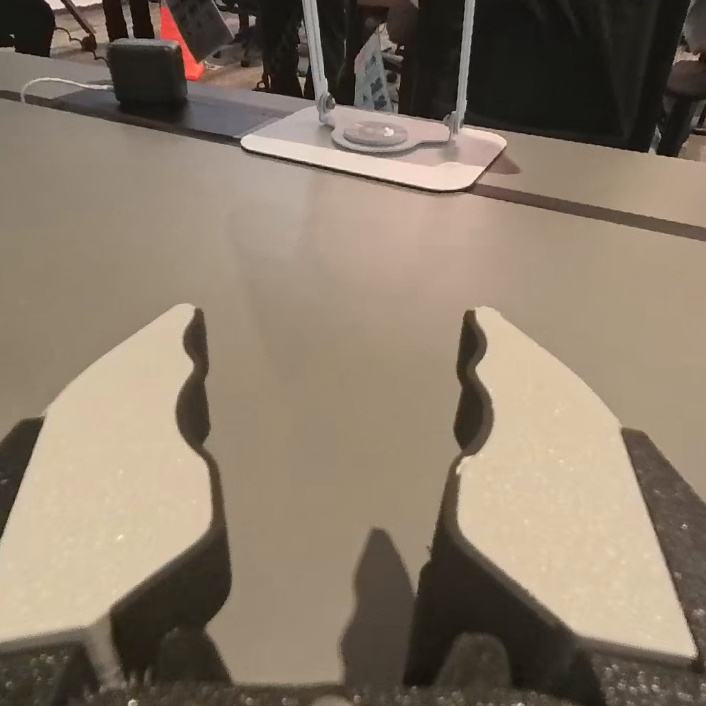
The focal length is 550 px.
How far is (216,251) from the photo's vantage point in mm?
365

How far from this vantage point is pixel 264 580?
19.0 cm

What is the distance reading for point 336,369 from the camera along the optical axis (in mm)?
277

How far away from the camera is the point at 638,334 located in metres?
0.311

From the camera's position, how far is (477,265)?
1.192 ft

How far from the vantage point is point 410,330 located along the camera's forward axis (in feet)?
1.004

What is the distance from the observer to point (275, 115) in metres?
0.606

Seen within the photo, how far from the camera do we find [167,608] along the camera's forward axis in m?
0.067

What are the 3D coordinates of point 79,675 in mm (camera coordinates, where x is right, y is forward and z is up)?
(-29, 58, -34)

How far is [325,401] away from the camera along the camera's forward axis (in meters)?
0.260
